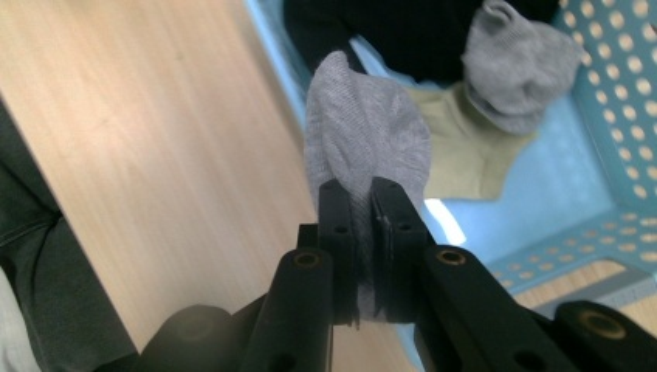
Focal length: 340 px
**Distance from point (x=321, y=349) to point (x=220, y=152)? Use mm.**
247 mm

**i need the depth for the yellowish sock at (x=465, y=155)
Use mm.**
262 mm

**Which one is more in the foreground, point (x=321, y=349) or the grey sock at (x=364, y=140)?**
point (x=321, y=349)

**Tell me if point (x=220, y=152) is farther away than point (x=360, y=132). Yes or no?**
yes

